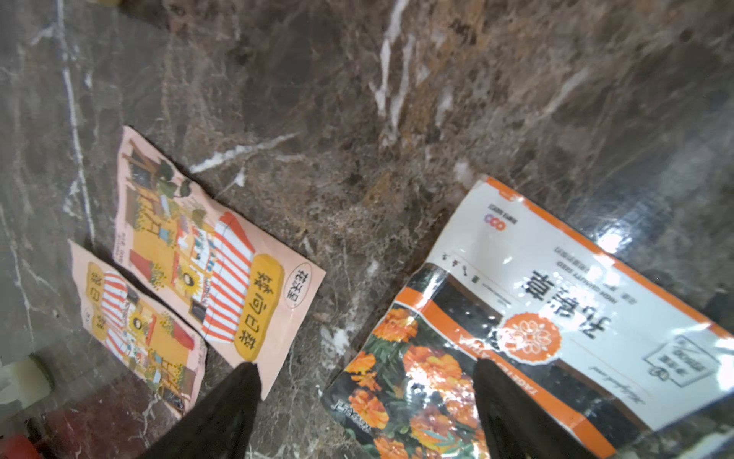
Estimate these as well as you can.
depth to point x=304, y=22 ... 4.6 inches
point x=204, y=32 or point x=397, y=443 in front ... point x=204, y=32
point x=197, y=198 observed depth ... 6.4 inches
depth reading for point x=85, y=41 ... 6.7 inches
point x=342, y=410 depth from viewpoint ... 6.7 inches
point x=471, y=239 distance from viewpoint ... 4.5 inches
